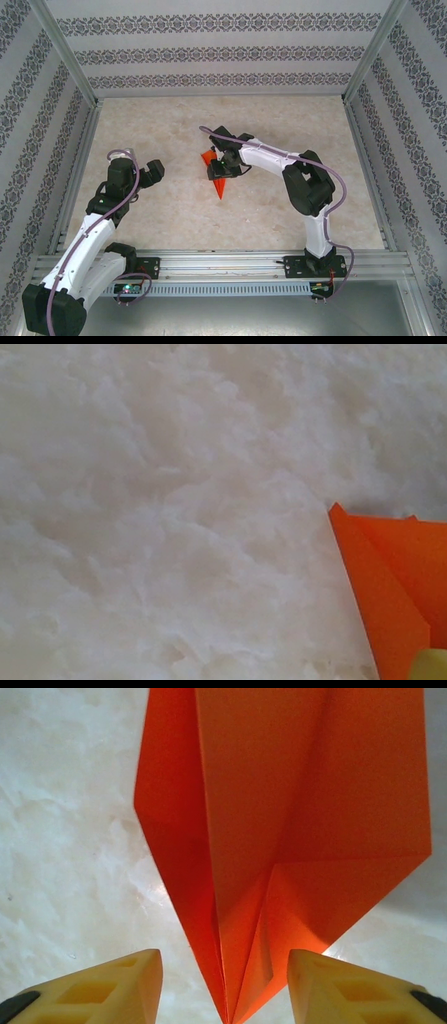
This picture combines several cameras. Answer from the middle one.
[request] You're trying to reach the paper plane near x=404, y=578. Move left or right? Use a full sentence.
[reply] In the photo, the paper plane near x=404, y=578 is found to the right of the gripper.
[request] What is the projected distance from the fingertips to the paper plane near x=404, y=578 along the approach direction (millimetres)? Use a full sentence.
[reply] Along where the gripper points, the separation between its tips and the paper plane near x=404, y=578 is 177mm.
